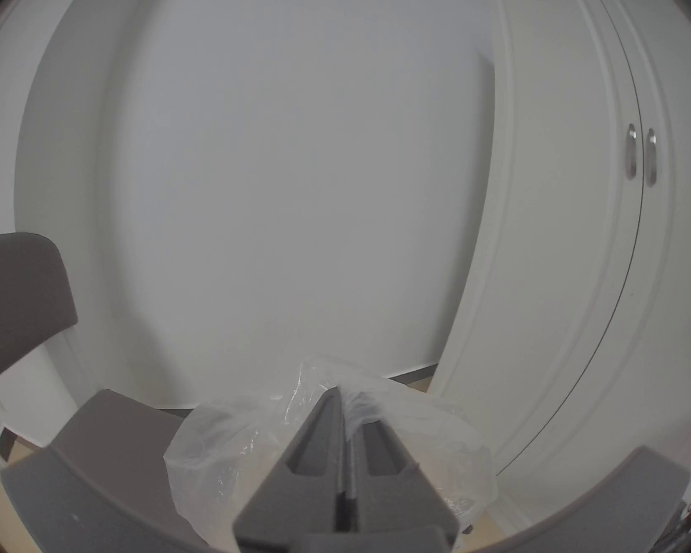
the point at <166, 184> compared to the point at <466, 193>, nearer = point at <166, 184>
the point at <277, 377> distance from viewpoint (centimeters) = 71.7
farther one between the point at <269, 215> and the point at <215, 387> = point at <215, 387>
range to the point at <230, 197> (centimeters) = 48.6
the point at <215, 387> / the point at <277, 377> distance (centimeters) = 22.6
